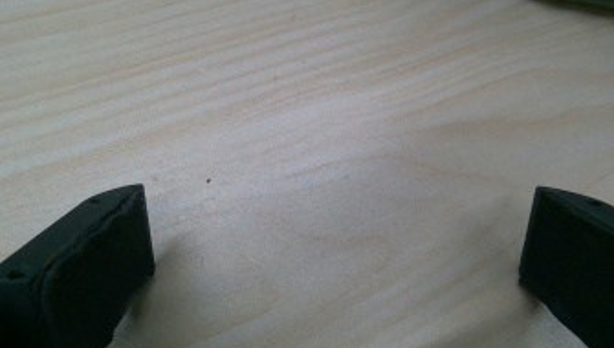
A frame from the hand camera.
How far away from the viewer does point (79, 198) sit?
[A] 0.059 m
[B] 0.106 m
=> B
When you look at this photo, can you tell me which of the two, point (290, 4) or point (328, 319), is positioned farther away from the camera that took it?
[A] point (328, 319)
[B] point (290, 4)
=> B
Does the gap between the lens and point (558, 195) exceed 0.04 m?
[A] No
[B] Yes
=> B
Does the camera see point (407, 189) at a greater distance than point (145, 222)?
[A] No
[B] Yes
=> B
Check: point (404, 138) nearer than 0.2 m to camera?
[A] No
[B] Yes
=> B
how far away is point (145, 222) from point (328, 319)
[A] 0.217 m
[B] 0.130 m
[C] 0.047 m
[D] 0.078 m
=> C
